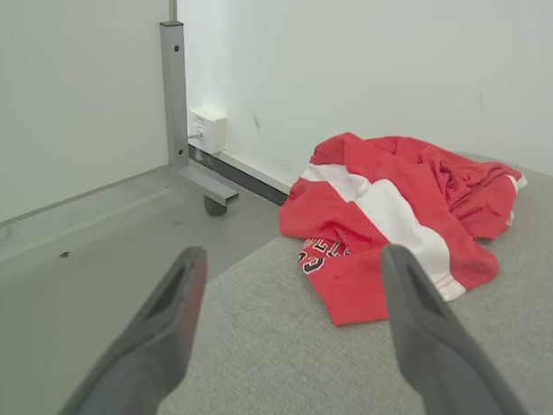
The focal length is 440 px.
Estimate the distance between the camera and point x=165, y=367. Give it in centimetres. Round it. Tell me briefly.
Looks like 8 centimetres.
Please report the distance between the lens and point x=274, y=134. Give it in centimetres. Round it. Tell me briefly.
92 centimetres, roughly.
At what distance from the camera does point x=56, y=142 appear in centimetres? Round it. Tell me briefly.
73 centimetres from the camera.
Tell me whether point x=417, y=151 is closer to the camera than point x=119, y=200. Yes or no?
yes
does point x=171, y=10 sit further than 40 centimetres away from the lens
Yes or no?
yes
